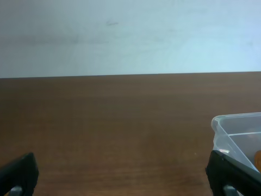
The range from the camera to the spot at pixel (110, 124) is 15.2 in.
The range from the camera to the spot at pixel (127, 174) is 10.9 in.
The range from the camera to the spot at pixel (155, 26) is 21.4 in.
